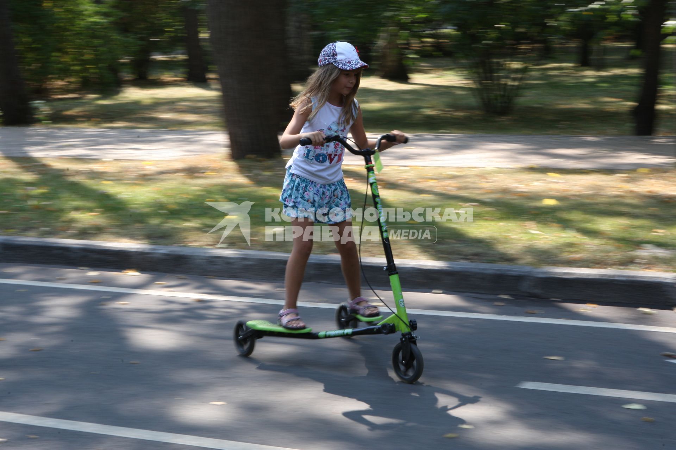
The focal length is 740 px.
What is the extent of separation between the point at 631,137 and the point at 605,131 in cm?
180

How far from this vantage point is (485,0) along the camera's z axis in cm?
1416

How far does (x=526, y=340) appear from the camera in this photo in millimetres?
4840

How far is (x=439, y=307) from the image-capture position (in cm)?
554

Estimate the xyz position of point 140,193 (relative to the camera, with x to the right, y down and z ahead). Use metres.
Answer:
(-2.38, -0.38, 8.88)

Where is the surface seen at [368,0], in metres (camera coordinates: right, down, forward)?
(0.60, -4.49, 14.73)

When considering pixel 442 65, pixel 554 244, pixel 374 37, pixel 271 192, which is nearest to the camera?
pixel 554 244

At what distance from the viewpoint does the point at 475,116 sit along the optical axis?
57.3 feet

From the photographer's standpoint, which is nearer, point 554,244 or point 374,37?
point 554,244

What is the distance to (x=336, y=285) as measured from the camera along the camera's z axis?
613 cm

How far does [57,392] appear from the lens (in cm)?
411

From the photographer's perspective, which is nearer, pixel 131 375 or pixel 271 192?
pixel 131 375

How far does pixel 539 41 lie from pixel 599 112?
3.49 meters

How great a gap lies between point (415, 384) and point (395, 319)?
383mm

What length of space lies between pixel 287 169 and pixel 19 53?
1764 cm

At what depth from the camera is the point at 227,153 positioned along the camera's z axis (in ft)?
37.2

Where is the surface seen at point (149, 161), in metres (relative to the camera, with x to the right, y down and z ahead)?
(-2.85, -0.95, 11.10)

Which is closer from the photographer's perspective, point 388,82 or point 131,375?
point 131,375

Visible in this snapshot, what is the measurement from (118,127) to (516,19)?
355 inches

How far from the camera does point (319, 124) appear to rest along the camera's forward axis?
4.43m

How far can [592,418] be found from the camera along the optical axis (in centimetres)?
372

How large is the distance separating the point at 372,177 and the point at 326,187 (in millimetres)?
319

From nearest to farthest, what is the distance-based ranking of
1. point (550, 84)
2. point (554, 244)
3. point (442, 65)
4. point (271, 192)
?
point (554, 244) → point (271, 192) → point (550, 84) → point (442, 65)
